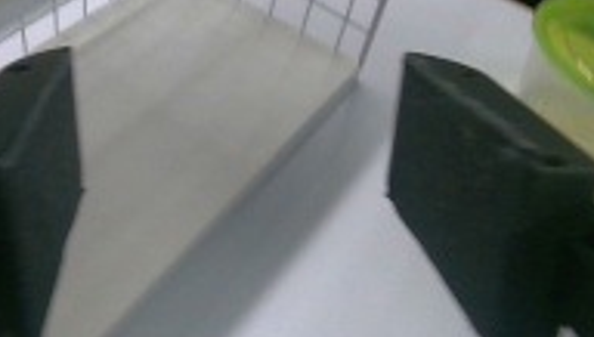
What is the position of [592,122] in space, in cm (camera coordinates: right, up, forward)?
(17.0, 2.8, 42.2)

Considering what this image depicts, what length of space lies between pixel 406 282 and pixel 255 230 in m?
0.078

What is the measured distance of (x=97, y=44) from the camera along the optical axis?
0.390 metres

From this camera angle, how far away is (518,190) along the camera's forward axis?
7.4 cm

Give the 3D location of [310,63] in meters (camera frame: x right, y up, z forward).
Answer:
(0.007, 0.065, 0.418)

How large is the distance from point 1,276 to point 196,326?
240mm

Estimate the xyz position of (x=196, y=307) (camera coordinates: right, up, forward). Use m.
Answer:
(-0.047, -0.064, 0.310)

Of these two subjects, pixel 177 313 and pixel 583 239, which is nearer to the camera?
pixel 583 239

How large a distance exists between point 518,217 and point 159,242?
0.831ft

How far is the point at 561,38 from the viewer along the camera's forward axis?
1.372 feet

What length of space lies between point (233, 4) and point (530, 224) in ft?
1.291

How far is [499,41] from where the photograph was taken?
1.636ft

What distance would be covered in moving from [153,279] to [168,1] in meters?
0.210

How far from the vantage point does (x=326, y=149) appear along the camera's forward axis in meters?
0.393

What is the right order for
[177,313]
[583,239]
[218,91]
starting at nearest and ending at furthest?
1. [583,239]
2. [177,313]
3. [218,91]

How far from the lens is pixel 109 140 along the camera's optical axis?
343mm

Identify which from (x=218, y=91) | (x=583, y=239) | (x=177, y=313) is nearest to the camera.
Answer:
(x=583, y=239)

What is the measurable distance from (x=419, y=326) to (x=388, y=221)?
0.060 meters

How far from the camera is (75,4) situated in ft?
1.372

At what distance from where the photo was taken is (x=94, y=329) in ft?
0.905

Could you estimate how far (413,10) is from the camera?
0.504 metres

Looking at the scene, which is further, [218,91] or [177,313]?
[218,91]
